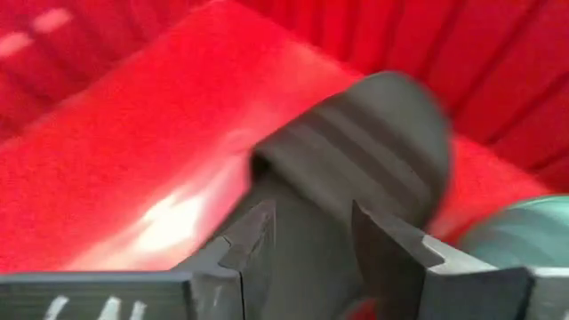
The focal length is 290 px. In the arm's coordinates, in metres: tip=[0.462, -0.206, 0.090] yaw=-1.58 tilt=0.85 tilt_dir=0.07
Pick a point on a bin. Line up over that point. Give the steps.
Bin: at (148, 84)
Spot straight below the gripper: (317, 246)
Offset right in the image ≈ -0.140 m
Offset up in the image ≈ 0.142 m
Image right, in the arm's axes = (cos(yaw), sin(yaw)) = (cos(-1.58), sin(-1.58)) = (-0.009, -1.000)
Image up, in the arm's axes = (-sin(yaw), cos(yaw)) = (1.000, -0.009)
Move = offset right × image right + offset up × image up = -0.140 × (-0.009, -1.000) + 0.142 × (1.000, -0.009) = (0.143, 0.139) m
New position = tip + move = (0.462, -0.206) + (0.143, 0.139) = (0.605, -0.067) m
Distance to move = √(0.143² + 0.139²) = 0.199 m
Lined up before the move (within 0.02 m)? 0.199 ≥ 0.02, so no
